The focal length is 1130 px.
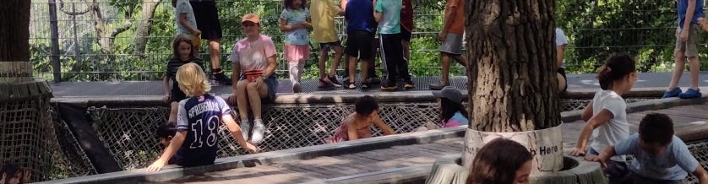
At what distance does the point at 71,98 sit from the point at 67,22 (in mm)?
2483

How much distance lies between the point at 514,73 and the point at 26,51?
187 inches

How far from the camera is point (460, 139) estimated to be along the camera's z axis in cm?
915

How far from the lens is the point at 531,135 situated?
499 cm

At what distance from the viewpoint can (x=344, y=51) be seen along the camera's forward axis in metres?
12.7

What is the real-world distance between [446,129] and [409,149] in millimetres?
775

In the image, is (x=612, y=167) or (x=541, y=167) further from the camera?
(x=612, y=167)

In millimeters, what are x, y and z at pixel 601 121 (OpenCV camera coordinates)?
(1458, 172, 6624)

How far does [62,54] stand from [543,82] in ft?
32.2

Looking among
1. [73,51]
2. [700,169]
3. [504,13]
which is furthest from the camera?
[73,51]

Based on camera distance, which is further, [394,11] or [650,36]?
[650,36]

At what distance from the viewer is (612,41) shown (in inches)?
550

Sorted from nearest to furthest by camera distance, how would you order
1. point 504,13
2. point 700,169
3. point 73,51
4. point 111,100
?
point 504,13, point 700,169, point 111,100, point 73,51

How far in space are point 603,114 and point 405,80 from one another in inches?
210

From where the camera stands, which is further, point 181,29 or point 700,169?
point 181,29

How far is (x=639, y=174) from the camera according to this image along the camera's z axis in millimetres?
6420

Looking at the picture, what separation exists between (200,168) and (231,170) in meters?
0.24

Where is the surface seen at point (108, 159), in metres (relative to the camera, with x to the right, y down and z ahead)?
(-2.24, 0.62, 10.34)

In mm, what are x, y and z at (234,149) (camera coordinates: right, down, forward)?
(-1142, 554, 10823)

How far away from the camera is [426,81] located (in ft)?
41.2

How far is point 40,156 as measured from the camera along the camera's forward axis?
875 cm

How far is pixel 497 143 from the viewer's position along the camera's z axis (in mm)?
3647

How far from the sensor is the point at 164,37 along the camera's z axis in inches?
548
